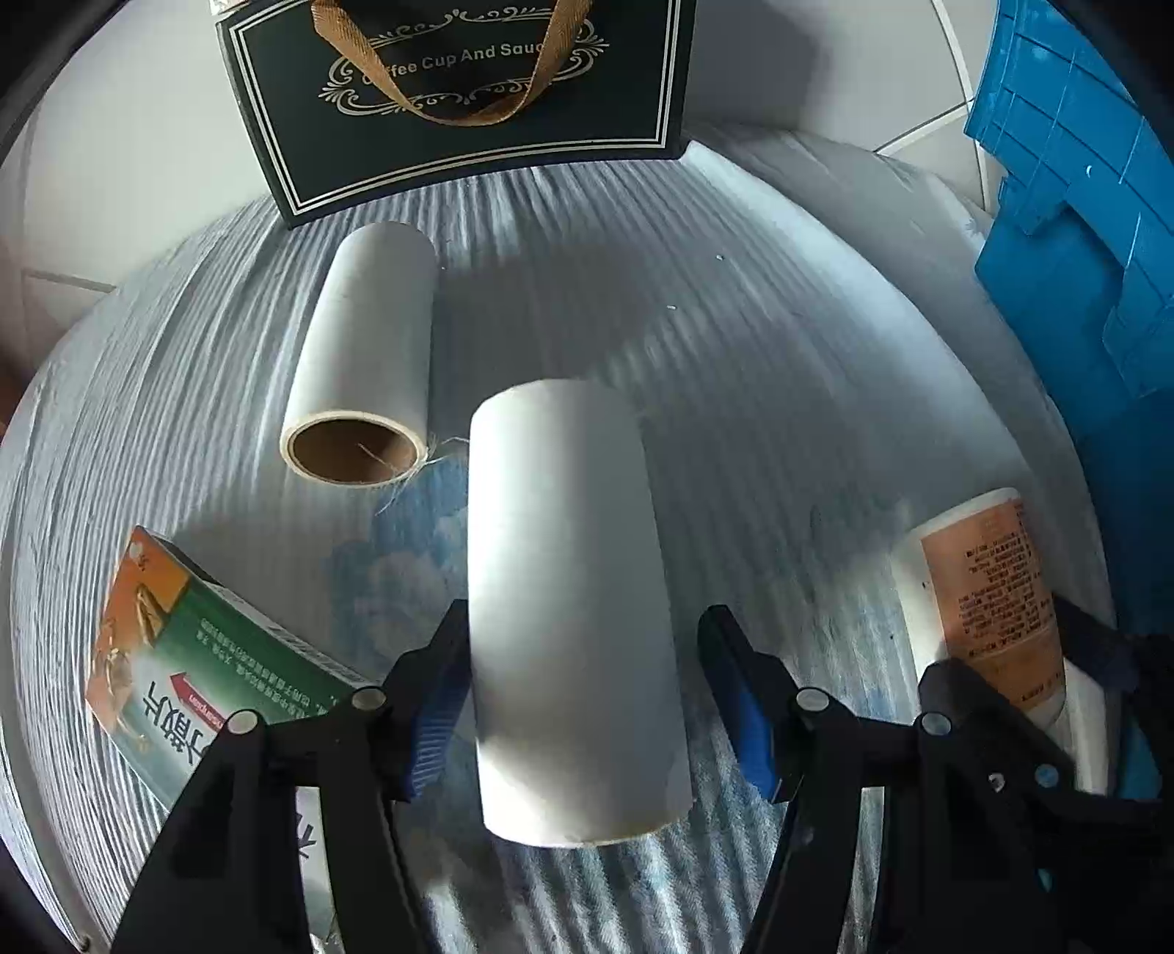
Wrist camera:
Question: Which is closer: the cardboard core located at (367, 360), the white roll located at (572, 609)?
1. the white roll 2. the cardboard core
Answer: 1

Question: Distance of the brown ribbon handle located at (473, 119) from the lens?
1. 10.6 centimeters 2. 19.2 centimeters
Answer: 2

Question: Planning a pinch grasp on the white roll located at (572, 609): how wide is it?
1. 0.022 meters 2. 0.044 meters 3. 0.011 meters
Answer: 2

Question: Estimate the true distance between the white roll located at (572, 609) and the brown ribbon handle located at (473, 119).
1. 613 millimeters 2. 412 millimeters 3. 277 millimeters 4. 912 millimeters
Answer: 3

